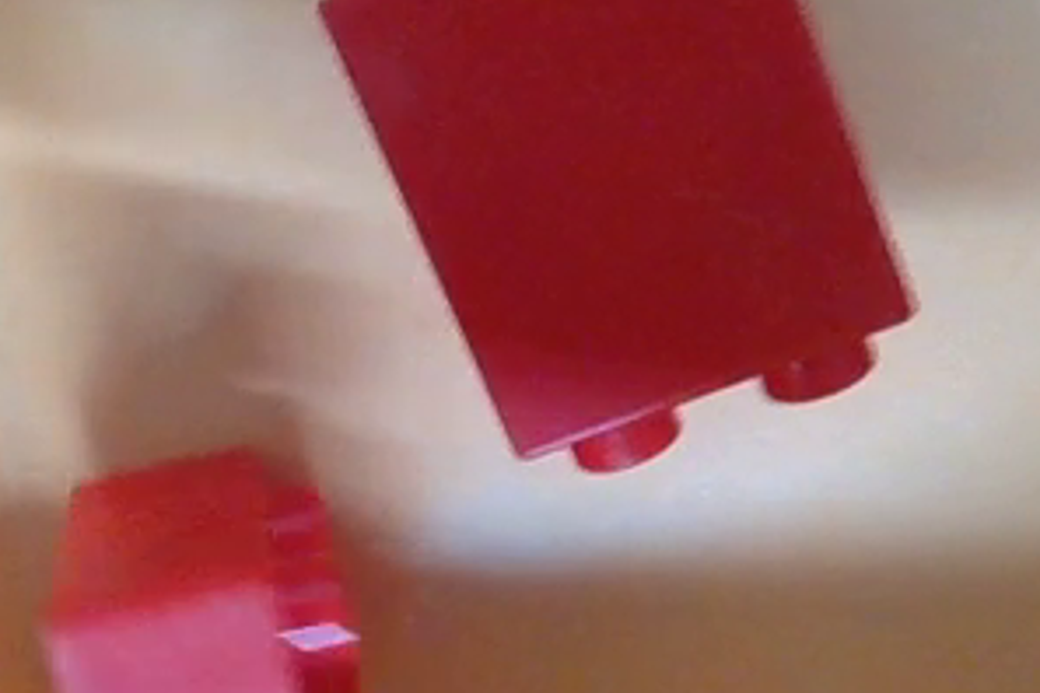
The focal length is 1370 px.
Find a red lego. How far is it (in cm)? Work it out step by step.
Position in the image: (590, 82)
Opposite edges: (433, 254), (829, 85)
Size in the image = √((829 - 433)² + (254 - 85)²) = 431 px
Physical size ≈ 3.0 cm
Distance = focal length × physical size / size in the image = 1370 × 3.0 / 431 = 9.5 cm
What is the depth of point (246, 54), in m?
0.13
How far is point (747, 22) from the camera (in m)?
0.09
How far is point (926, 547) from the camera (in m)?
0.13
